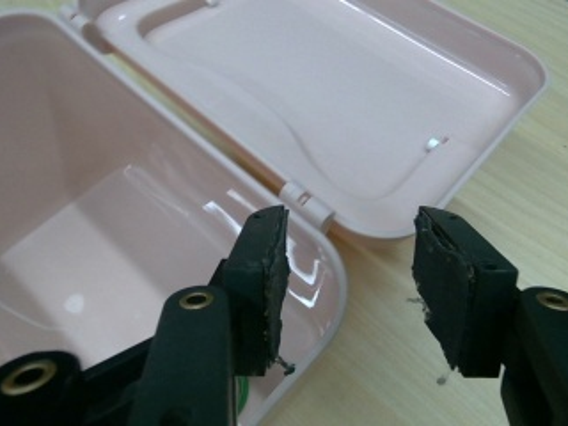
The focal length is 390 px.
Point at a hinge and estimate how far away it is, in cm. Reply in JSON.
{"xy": [297, 199], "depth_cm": 13.4}
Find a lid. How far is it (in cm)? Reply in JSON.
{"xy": [366, 94], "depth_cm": 20.8}
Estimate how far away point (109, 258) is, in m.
0.260
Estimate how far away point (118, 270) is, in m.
0.256
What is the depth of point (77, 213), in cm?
27.5
